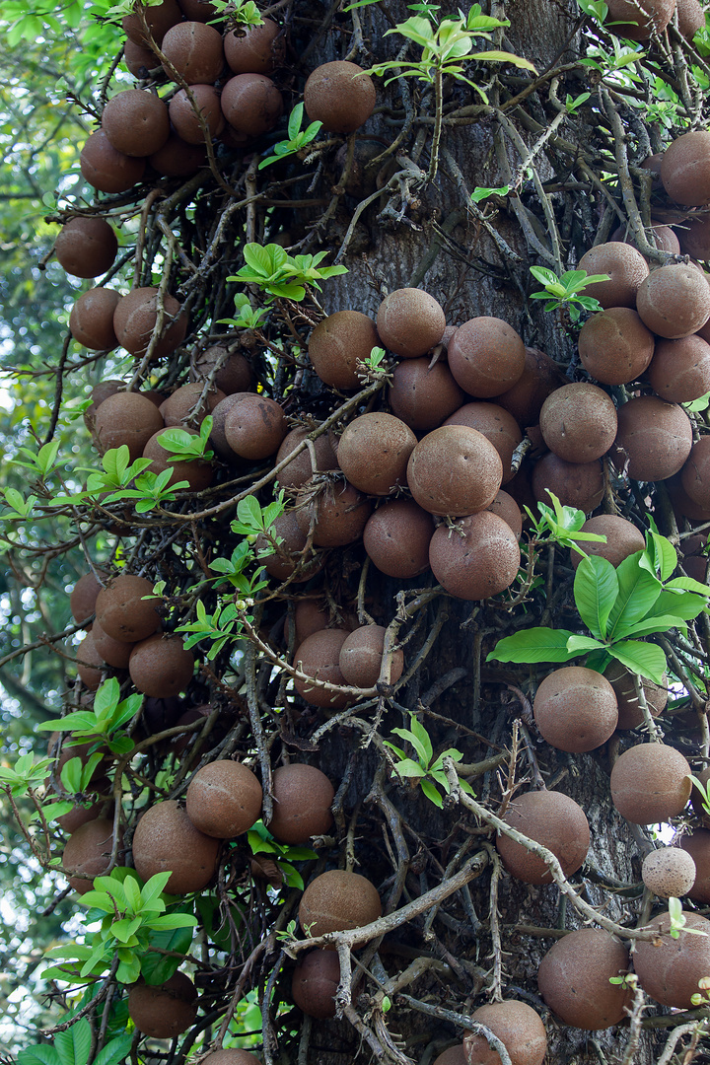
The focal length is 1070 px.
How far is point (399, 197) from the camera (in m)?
2.332
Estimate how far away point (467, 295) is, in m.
2.377
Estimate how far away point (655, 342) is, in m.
2.097
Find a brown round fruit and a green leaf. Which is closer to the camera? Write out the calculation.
Brown round fruit: pixel (586, 979), depth ≈ 177.2 cm
Green leaf: pixel (533, 647), depth ≈ 201.9 cm
Compare the depths: 177.2 < 201.9
Answer: brown round fruit
